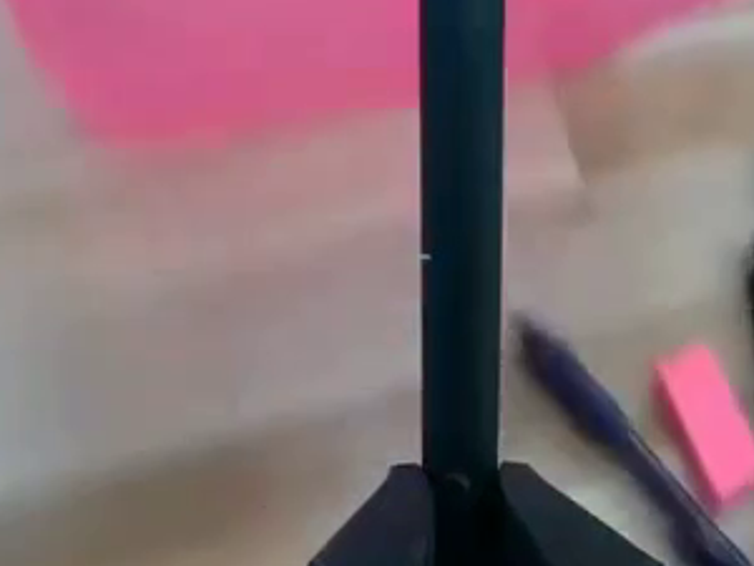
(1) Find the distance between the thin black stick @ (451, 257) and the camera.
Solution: 9.4 cm.
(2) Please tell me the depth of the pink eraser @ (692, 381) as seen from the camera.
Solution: 25.3 cm.
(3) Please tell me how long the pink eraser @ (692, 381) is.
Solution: 4.8 cm.
